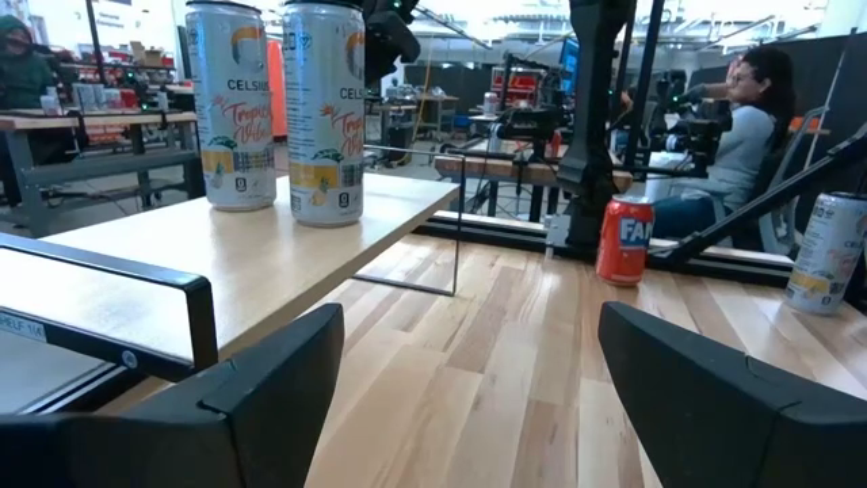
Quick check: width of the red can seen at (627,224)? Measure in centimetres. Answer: 6.6 centimetres
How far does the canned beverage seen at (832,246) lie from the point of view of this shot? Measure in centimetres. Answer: 53.0 centimetres
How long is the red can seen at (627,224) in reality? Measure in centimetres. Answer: 12.8 centimetres
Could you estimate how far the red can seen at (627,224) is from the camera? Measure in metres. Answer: 0.612 metres
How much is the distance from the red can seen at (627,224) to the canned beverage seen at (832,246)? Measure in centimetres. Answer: 23.3 centimetres
